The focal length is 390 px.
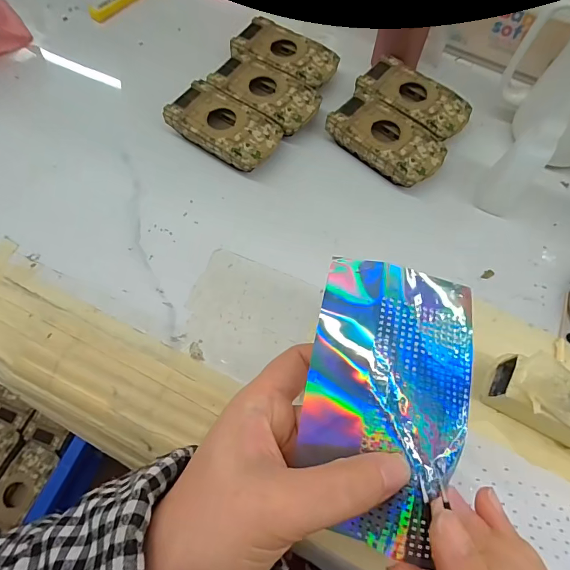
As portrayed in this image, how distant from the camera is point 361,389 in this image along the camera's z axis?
0.175 meters

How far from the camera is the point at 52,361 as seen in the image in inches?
10.40

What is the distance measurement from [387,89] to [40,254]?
31.9cm

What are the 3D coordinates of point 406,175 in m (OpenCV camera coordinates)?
(0.097, -0.087, 0.311)

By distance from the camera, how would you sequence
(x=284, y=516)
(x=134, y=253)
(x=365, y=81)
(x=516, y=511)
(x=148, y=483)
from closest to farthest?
(x=284, y=516)
(x=148, y=483)
(x=516, y=511)
(x=134, y=253)
(x=365, y=81)

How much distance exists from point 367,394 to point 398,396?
13 millimetres

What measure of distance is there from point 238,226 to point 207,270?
45mm

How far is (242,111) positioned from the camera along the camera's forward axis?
33.1 centimetres

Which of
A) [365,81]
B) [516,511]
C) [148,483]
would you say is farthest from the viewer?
[365,81]

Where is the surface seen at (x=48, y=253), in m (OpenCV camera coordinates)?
(-0.186, -0.025, 0.307)

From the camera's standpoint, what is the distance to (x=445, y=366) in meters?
0.180

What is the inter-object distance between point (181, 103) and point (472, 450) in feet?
1.125

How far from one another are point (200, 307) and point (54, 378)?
10.6 cm

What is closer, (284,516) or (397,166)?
(284,516)

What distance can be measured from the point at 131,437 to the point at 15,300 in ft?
0.442

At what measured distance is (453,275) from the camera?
0.983 feet

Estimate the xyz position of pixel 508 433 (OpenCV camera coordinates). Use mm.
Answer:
(146, 97, 256)

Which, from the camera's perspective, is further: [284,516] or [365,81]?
[365,81]

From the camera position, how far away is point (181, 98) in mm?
334

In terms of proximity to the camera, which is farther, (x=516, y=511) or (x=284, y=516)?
(x=516, y=511)

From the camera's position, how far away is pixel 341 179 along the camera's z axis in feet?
1.097

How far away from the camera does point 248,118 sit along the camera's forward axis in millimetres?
329

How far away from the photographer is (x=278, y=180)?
33.1cm
